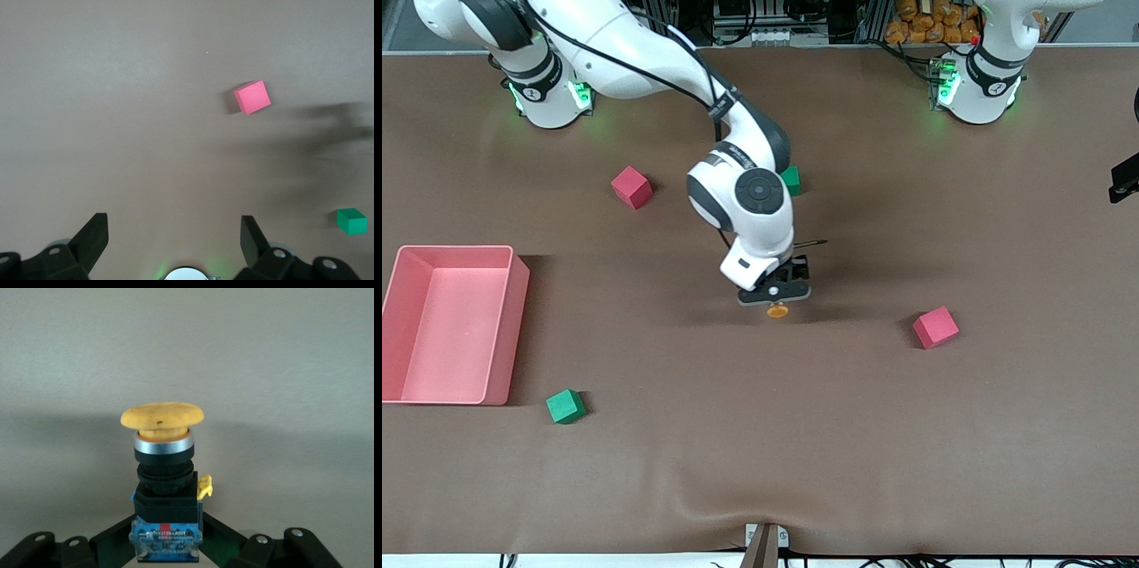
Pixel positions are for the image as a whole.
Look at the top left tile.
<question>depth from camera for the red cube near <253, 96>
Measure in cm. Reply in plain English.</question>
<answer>51.6 centimetres.</answer>
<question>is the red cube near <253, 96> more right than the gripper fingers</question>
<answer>Yes.</answer>
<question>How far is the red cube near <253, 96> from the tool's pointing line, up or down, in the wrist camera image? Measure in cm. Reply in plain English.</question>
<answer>Target offset 13.4 centimetres up.</answer>
